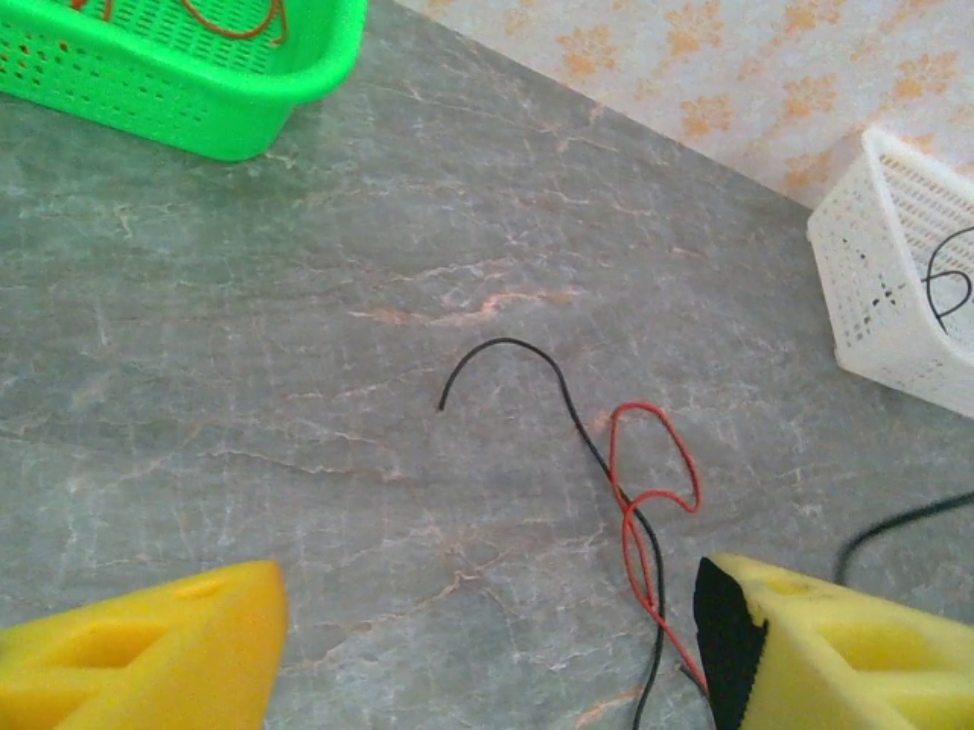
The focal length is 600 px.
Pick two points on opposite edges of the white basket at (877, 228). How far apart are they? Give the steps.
True span: about 25.4 cm
Edges: (891, 136), (891, 387)
Span in the image = 387 - 136 = 251 px
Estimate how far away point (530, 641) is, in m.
0.33
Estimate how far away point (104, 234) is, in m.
0.32
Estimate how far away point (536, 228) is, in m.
0.47
